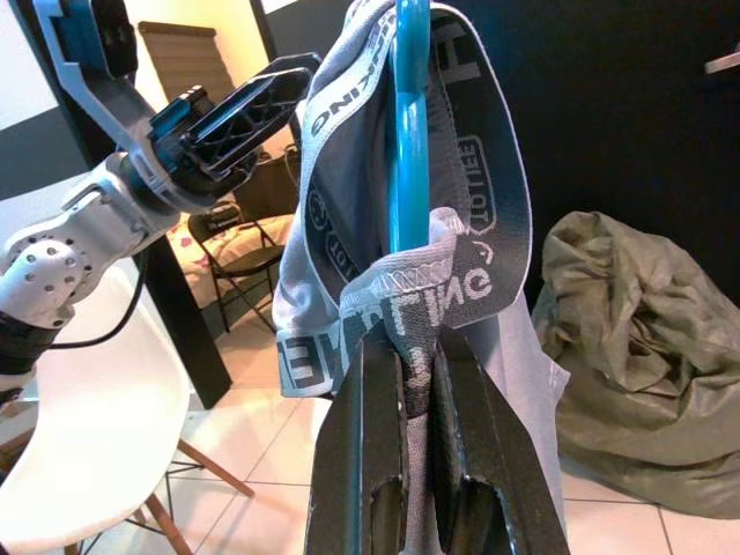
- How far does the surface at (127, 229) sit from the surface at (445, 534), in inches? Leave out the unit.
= 10.7
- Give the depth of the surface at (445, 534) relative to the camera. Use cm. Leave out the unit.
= 7.1
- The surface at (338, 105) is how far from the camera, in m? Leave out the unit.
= 0.123
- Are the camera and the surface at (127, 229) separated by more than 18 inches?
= no
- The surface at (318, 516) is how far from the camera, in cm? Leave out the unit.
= 6.2
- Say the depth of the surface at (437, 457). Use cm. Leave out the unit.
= 7.4
